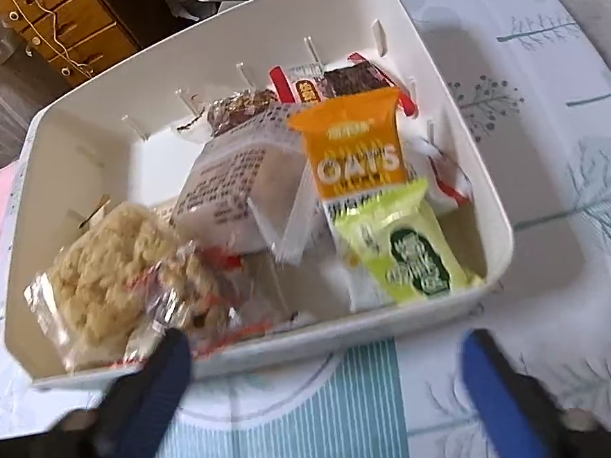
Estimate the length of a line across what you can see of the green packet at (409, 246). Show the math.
Real size ≈ 4.1 cm
Opposite edges: (366, 269), (441, 230)
Apparent size = sqrt((441 - 366)^2 + (269 - 230)^2) = 85 px
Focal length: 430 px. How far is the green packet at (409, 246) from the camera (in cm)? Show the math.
Distance = focal length * real size / apparent size = 430 * 4.1 / 85 = 20.7 cm
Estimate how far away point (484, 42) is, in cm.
32.0
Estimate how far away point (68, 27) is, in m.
1.038
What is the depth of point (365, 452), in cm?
22.4
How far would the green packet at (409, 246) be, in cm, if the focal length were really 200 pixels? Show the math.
Distance = focal length * real size / apparent size = 200 * 4.1 / 85 = 9.6 cm
